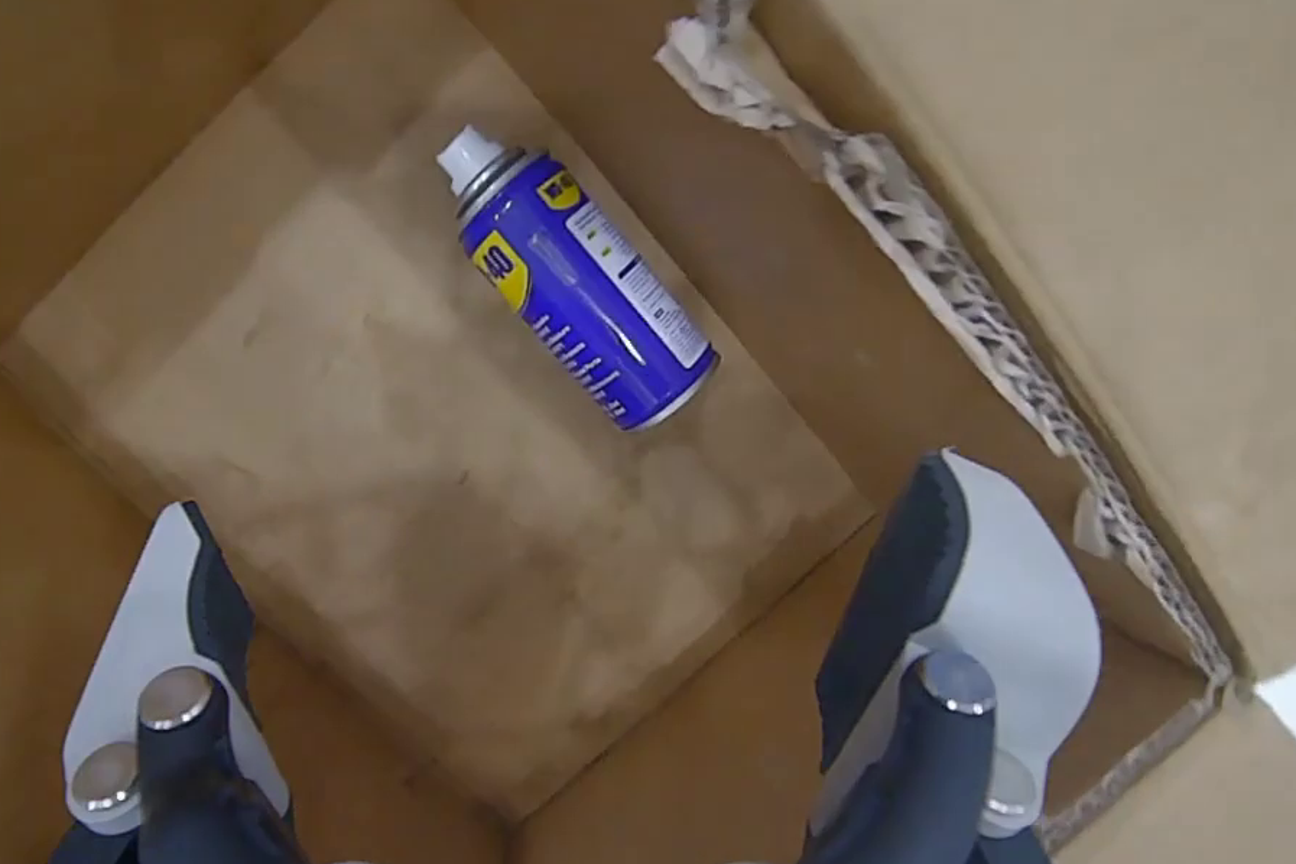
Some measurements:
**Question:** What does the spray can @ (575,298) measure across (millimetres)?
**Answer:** 45

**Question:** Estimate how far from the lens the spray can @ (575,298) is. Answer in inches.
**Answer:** 9.1

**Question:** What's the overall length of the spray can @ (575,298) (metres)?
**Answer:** 0.118

